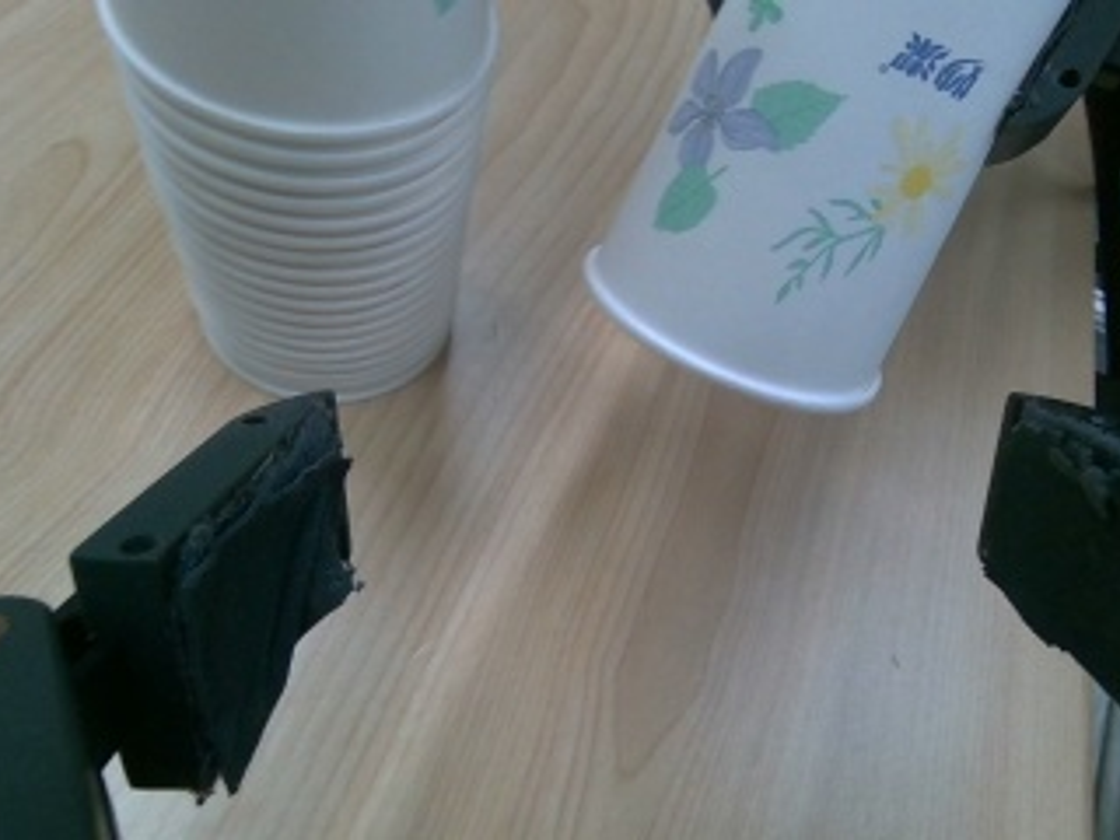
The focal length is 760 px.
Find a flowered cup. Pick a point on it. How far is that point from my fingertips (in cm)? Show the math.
Where the fingertips would meet: pixel (652, 470), depth ≈ 11.4 cm
Flowered cup: pixel (761, 264), depth ≈ 12.9 cm
Ahead = object depth - fingertip depth = 12.9 - 11.4 = 1.5 cm
Right of the fingertips ≈ 2.0 cm
Down from the fingertips ≈ -3.4 cm
Total distance = sqrt(ahead^2 + right^2 + down^2) = sqrt(1.5^2 + 2.0^2 + (-3.4)^2) = 4.2 cm
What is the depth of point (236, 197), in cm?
14.5
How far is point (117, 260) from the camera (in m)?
0.217
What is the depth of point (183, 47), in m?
0.123
